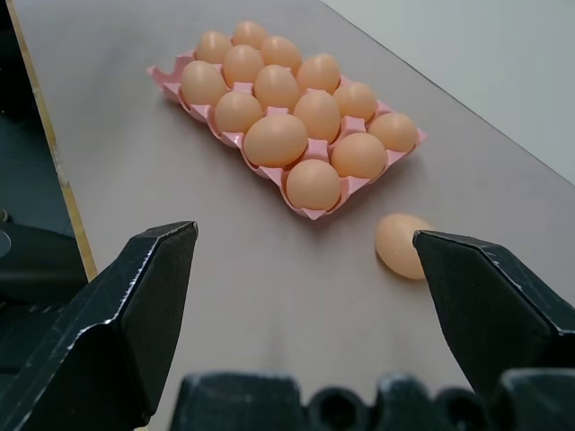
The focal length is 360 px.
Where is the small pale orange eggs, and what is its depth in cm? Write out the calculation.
Position in the image: (276, 139)
Edge pixels: (253, 164), (298, 119)
Apparent span = √((298 - 253)² + (164 - 119)²) = 64 px
Real span ≈ 4.7 cm
Depth = focal length × real span / apparent span = 360 × 4.7 / 64 = 26.4 cm
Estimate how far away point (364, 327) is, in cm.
21.5
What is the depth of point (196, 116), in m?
0.31
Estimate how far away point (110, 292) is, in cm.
6.1
